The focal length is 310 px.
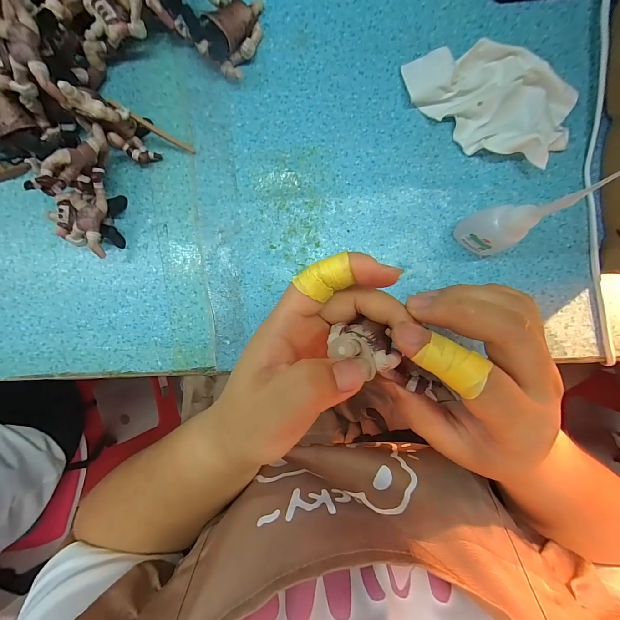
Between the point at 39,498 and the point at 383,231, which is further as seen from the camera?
the point at 39,498

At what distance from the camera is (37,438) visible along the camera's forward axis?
431mm

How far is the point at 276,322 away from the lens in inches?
5.99

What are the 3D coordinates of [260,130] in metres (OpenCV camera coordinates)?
(-0.039, -0.141, 0.240)

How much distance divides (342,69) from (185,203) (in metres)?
0.161

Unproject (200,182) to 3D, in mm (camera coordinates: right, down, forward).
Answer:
(-86, -101, 241)

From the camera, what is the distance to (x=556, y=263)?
0.239 metres

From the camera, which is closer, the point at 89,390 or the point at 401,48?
the point at 401,48

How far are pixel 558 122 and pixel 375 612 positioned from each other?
1.120ft

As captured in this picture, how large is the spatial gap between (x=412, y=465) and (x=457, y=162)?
23.5 cm

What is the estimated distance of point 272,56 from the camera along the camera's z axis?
0.777 ft

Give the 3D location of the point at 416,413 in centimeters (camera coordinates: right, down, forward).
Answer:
(5.7, 5.5, 16.3)

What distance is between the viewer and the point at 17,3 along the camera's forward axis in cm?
17.2

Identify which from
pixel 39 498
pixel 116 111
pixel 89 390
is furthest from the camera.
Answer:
pixel 89 390

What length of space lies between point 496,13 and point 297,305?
10.97 inches

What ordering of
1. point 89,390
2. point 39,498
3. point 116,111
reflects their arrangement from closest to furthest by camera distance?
point 116,111, point 39,498, point 89,390

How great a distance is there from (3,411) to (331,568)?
22.54 inches

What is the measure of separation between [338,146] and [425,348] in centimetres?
18.3

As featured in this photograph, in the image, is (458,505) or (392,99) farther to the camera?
(392,99)

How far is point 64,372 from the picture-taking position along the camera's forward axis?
0.253 meters

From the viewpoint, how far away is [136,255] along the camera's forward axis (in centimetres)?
24.8

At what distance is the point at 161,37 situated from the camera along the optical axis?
0.778ft

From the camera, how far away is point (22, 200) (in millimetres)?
244
